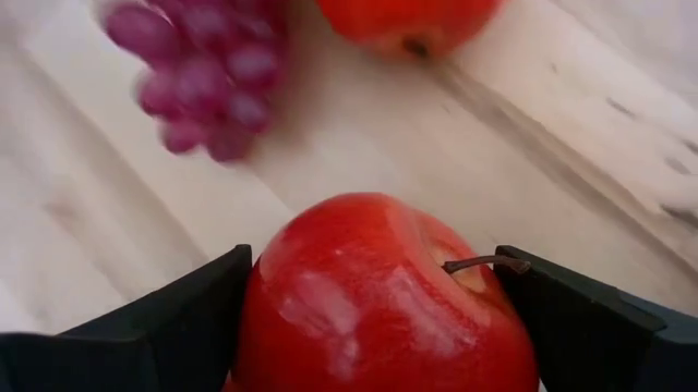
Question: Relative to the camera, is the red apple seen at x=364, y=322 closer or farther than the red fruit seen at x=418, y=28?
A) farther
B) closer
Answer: B)

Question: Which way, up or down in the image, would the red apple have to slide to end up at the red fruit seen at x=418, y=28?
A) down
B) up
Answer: B)

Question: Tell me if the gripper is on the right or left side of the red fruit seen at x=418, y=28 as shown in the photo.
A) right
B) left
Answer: B)

